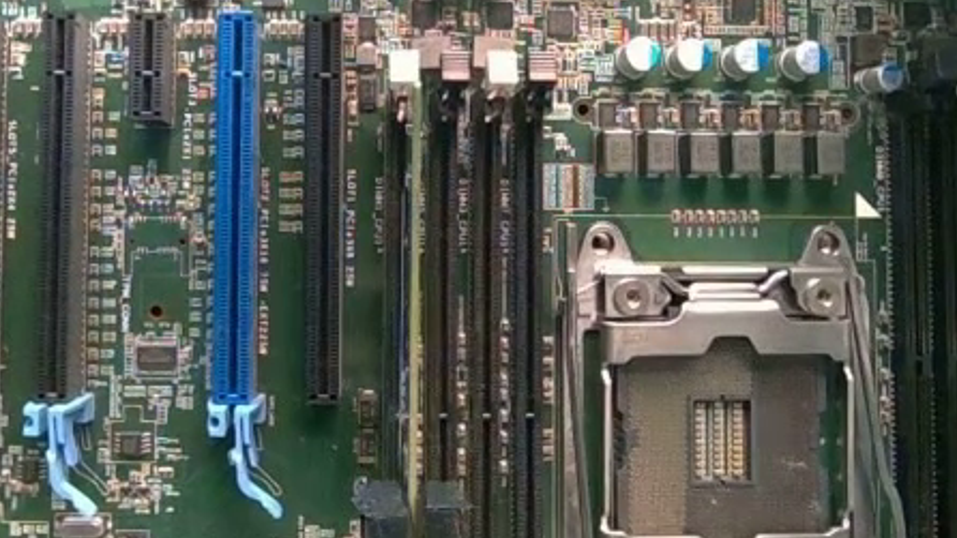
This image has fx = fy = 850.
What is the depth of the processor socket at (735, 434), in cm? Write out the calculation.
Physical size ~ 6.8 cm
Endpoints: (599, 455), (872, 414)
Apparent size = sqrt((872 - 599)**2 + (455 - 414)**2) = 276 px
Distance from the camera = focal length * physical size / apparent size = 850 * 6.8 / 276 = 20.9 cm
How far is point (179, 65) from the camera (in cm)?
20.5
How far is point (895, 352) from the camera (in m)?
0.206
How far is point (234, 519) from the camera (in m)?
0.200
